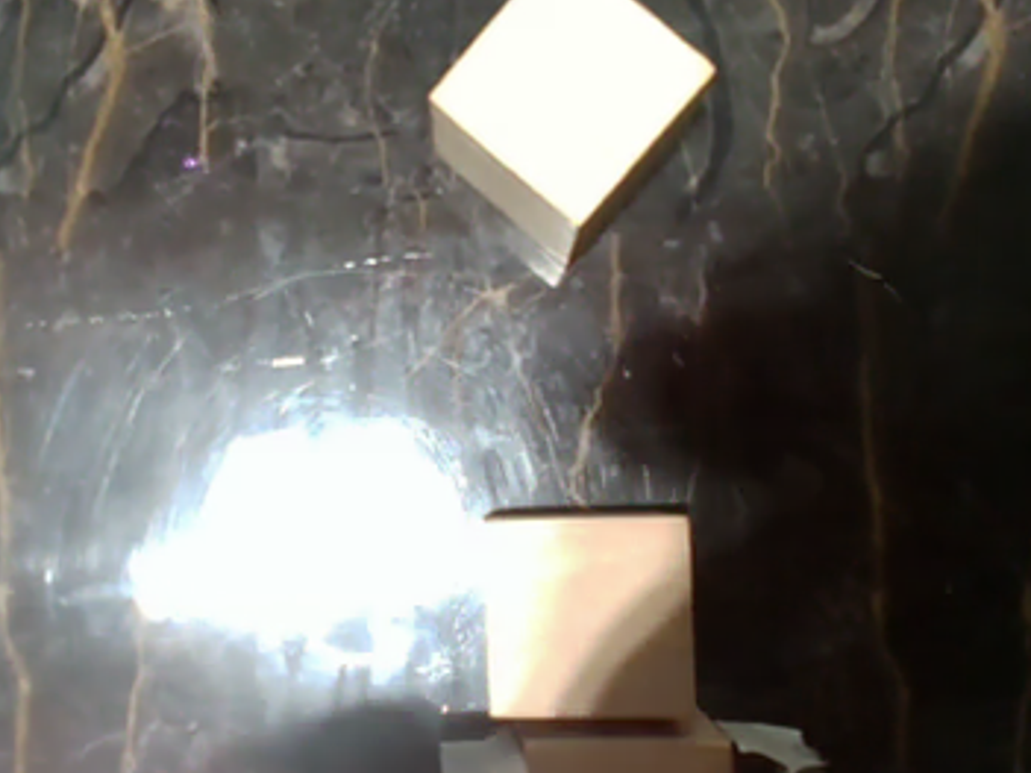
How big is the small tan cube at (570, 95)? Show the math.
Actual span ≈ 3.6 cm
Edge pixels: (488, 195), (642, 10)
Apparent span = √((642 - 488)² + (195 - 10)²) = 241 px
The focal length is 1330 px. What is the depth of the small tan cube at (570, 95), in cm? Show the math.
Depth = focal length · actual span / apparent span = 1330 · 3.6 / 241 = 19.9 cm
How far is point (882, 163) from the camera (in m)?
0.220
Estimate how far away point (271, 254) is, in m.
0.227
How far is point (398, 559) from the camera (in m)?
0.225
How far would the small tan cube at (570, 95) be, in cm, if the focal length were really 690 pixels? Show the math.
Depth = focal length · actual span / apparent span = 690 · 3.6 / 241 = 10.3 cm
